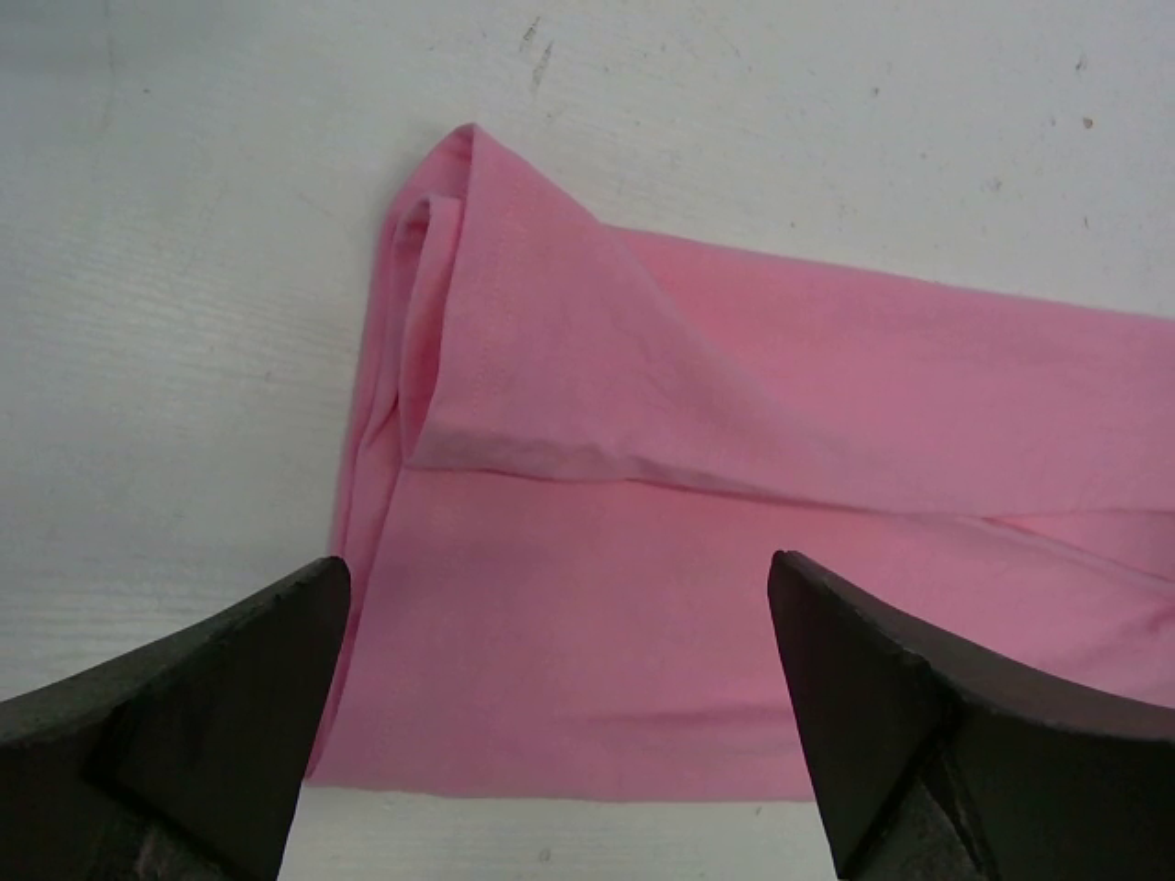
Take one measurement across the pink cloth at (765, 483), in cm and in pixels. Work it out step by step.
Physical size ≈ 20.8 cm
Edge pixels: (739, 798), (785, 259)
Size in pixels = √((785 − 739)² + (798 − 259)²) = 541 px
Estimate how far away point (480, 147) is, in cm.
20.4
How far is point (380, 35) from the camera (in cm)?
22.3
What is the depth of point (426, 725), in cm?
22.8
